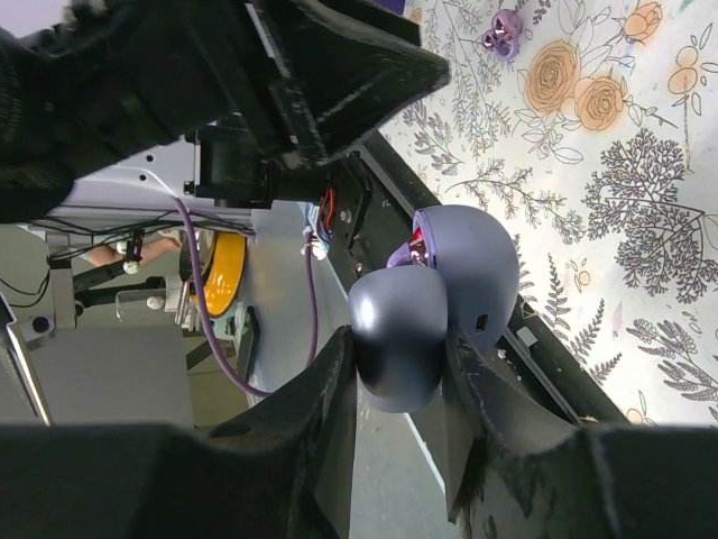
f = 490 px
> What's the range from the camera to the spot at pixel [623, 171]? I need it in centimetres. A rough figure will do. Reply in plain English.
The estimated depth of the spot at pixel [623, 171] from the camera is 23cm.
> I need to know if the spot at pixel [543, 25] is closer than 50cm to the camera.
Yes
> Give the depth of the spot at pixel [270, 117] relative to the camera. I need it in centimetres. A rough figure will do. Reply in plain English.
Relative to the camera, the spot at pixel [270, 117] sits at a depth of 21cm.
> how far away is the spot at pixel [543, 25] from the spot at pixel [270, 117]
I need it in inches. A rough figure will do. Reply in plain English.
A string stretched from the spot at pixel [270, 117] to the spot at pixel [543, 25] would measure 7in.
